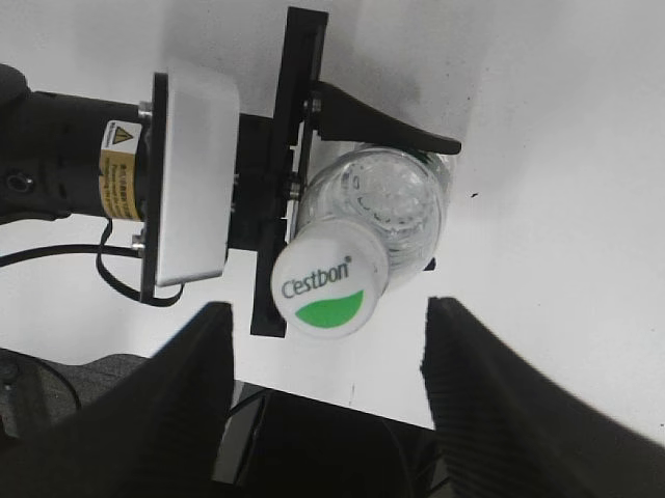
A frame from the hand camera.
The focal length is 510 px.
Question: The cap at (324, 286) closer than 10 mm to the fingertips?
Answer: nope

